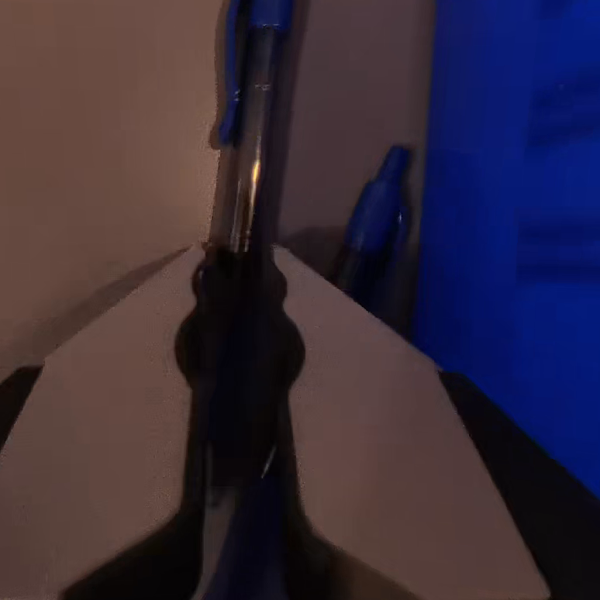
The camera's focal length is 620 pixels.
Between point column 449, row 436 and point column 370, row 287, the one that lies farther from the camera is point column 370, row 287.
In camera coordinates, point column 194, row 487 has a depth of 3 in.
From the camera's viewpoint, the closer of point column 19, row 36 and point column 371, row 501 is point column 371, row 501.
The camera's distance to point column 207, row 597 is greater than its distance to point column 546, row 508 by 3 in.
